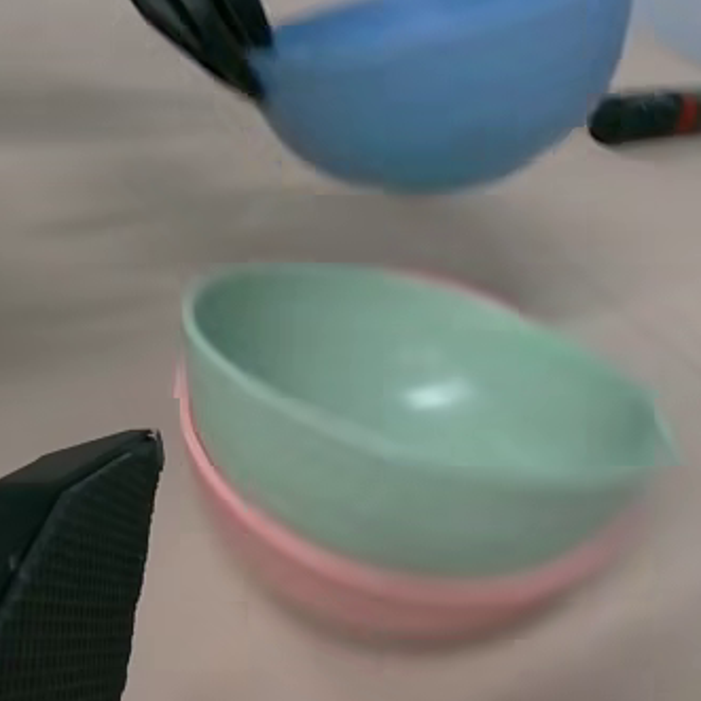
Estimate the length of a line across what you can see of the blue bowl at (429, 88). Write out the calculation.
Physical size ≈ 12.6 cm
Opposite edges: (271, 124), (624, 44)
Size in pixels = √((624 - 271)² + (124 - 44)²) = 362 px
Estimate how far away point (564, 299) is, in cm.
40.8
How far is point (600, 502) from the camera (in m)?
0.198
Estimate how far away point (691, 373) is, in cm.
38.2
